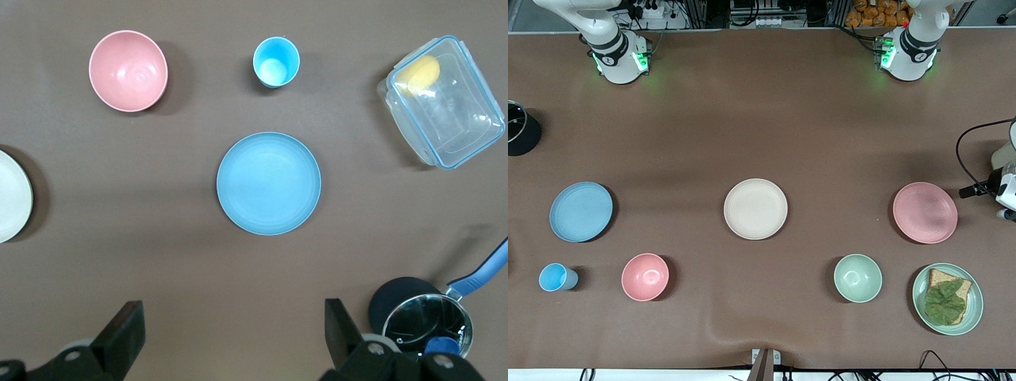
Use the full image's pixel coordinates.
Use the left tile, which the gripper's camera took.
Looking down from my wrist, is the blue plate at (270,183) off to my left?
nope
camera to the blue plate at (270,183) distance pls
Reply in plain English.
Estimated at 60 cm.
